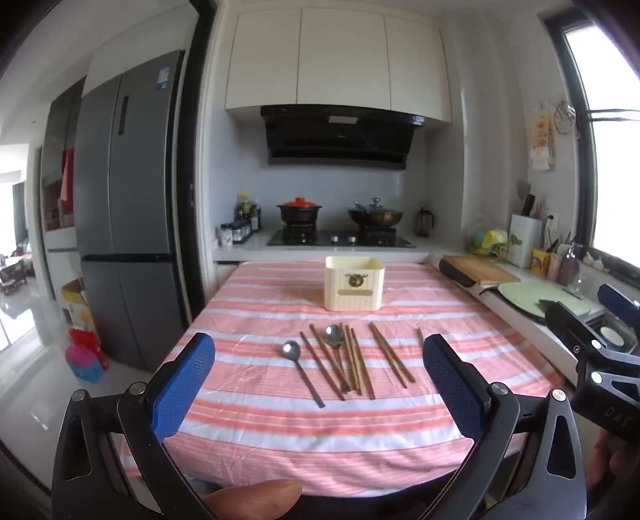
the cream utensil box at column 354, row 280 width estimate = 6.3 in
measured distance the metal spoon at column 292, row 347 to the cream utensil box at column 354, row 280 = 10.2 in
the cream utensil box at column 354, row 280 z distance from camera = 25.7 in
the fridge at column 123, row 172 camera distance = 35.1 in
